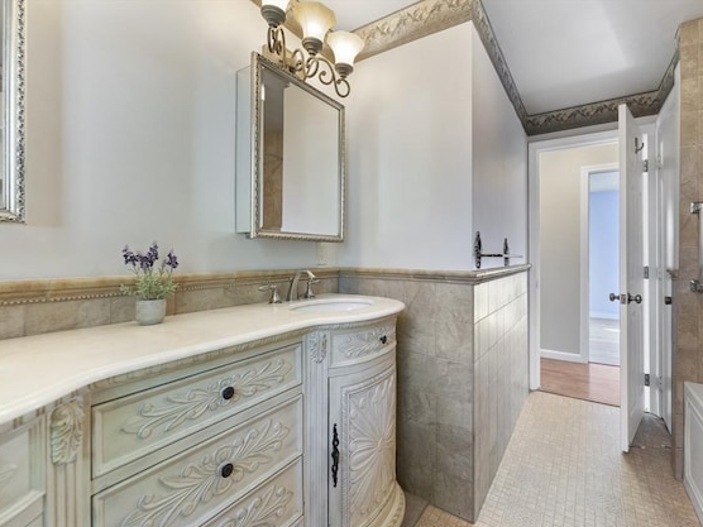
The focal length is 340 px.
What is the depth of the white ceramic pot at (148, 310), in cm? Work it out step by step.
Opposite edges: (135, 312), (166, 312)
Real size ≈ 9.4 cm
Size in the image = 166 - 135 = 31 px
Depth = focal length × real size / size in the image = 340 × 9.4 / 31 = 103.1 cm
